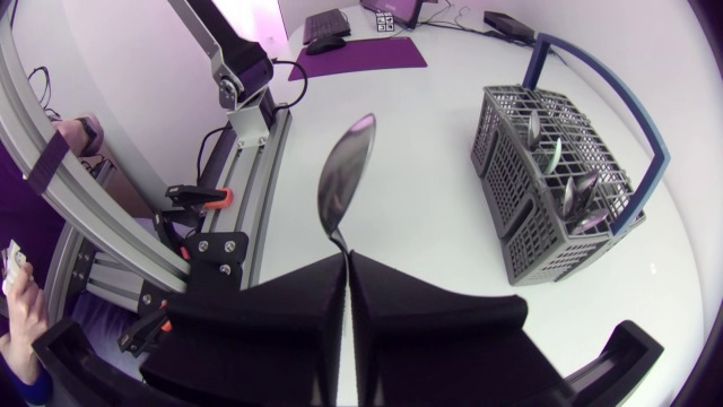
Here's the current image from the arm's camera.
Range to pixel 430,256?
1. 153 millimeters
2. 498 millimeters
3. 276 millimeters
3
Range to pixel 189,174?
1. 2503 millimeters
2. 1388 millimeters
2
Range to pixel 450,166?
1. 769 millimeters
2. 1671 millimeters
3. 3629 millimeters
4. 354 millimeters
4
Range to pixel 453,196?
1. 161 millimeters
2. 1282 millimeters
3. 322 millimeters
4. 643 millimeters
3
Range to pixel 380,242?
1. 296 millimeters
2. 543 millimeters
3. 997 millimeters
1
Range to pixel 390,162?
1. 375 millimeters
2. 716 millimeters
1
